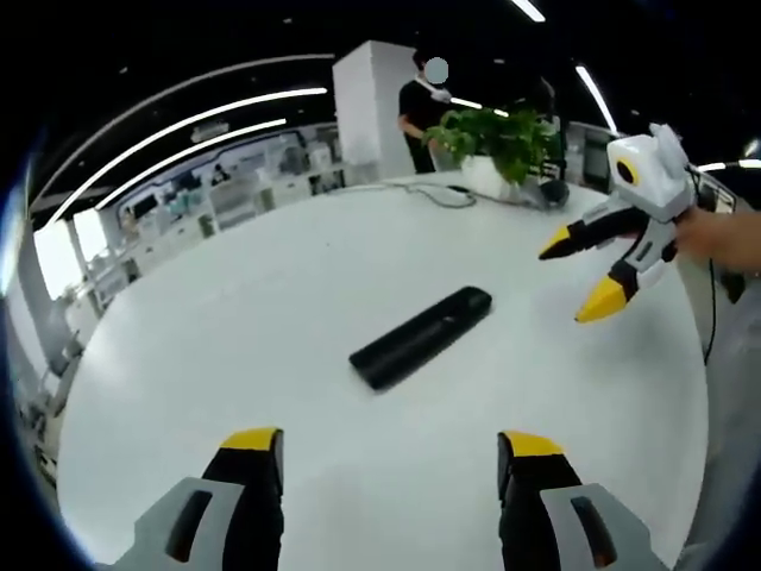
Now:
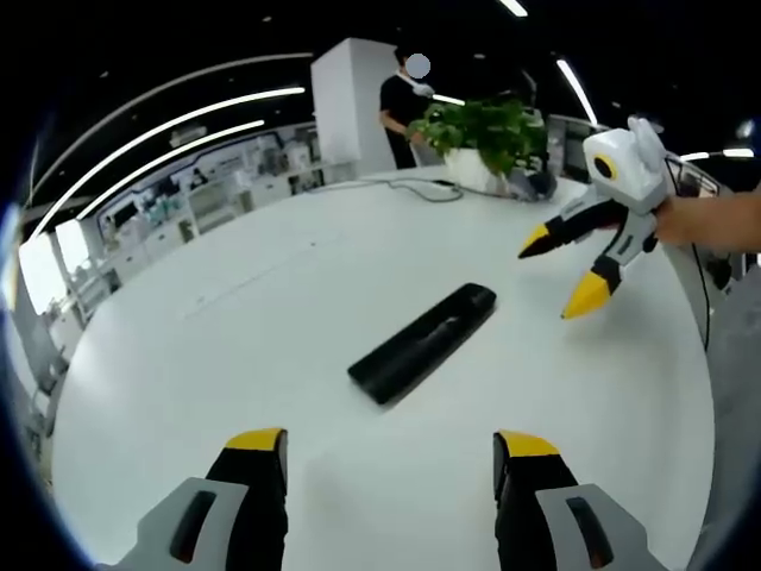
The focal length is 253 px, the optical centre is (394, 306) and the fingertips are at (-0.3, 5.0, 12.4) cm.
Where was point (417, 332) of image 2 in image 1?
[416, 327]
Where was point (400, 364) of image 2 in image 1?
[398, 354]
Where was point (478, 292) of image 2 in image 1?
[476, 294]
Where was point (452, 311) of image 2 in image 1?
[449, 311]
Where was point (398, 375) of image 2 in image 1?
[396, 364]
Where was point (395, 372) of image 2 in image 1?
[393, 361]
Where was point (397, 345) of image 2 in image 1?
[397, 338]
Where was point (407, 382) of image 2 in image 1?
[402, 371]
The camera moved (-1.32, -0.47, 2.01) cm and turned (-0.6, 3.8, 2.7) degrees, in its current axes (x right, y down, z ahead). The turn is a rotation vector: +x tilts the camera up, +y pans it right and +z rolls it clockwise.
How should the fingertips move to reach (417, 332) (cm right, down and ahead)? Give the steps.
In image 1: (416, 327)
Lens distortion: small
Without the rotation = (416, 327) rotated by (0.6, -3.8, -2.7) degrees = (400, 324)
Disparity in x = 400 - 417 = -17 px
Pixels from centre = 400 - 394 = 6 px
Depth = (focal length × move right - pixels from centre × move ahead) / disparity = (253 × (-1.32) - 6 × 2.01) / (-17) = (-333.96 - 12.06) / (-17) = -346.02 / (-17) = 20.4 cm
Right of the camera = (x - centre x) × depth / focal length = (417 - 394) × 20.4 / 253 = 1.9 cm
Down from the camera = (y - centre y) × depth / focal length = (332 - 306) × 20.4 / 253 = 2.1 cm
Offset = (right, down, depth) - fingertips = (1.9, 2.1, 20.4) - (-0.3, 5.0, 12.4) = (2.2, -2.9, 8.0) cm
Is that point where the fingertips would close? no
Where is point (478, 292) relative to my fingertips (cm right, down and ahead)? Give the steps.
In image 1: (476, 294)
Lens distortion: small
Without the rotation = (476, 294) rotated by (0.6, -3.8, -2.7) degrees = (457, 288)
Disparity in x = 457 - 478 = -21 px
Pixels from centre = 457 - 394 = 63 px
Depth = (focal length × move right - pixels from centre × move ahead) / disparity = (253 × (-1.32) - 63 × 2.01) / (-21) = (-333.96 - 126.63) / (-21) = -460.59 / (-21) = 21.9 cm
Right of the camera ≈ 7.7 cm
Down from the camera ≈ -1.3 cm
Offset = (right, down, depth) - fingertips = (7.7, -1.3, 21.9) - (-0.3, 5.0, 12.4) = (8.0, -6.3, 9.5) cm
Is that point where the fingertips would close? no
